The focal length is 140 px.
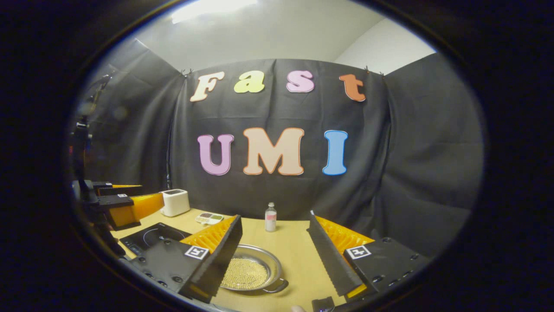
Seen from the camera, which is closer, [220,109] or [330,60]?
[220,109]

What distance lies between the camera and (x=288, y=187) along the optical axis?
851 mm

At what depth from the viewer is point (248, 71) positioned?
82.9cm

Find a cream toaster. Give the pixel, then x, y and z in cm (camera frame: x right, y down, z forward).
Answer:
[174,202], at (-61.9, 29.3, 63.0)

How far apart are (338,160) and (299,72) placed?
74.8 cm

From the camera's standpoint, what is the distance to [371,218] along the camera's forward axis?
0.784m

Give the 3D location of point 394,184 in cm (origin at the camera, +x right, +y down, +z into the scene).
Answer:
(77.6, 18.8, 67.5)

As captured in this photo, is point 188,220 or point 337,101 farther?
point 337,101

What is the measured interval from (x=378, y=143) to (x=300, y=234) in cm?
83.7

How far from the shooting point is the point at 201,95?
2.718 feet

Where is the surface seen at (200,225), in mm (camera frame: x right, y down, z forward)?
(-448, 429, 630)

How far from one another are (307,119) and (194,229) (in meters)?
0.987

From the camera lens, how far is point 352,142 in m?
0.808

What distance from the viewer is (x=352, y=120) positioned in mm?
800

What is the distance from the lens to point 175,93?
77.7 centimetres

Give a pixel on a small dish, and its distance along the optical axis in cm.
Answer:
(209, 218), 71.9 cm

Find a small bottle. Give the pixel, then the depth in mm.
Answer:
(270, 217), 682 mm

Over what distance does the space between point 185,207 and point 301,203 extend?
0.785 m

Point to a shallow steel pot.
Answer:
(272, 264)

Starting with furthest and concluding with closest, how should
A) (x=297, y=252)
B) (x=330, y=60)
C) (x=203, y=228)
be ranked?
(x=330, y=60) > (x=203, y=228) > (x=297, y=252)

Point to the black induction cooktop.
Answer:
[151, 236]

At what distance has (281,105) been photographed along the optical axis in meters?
0.828
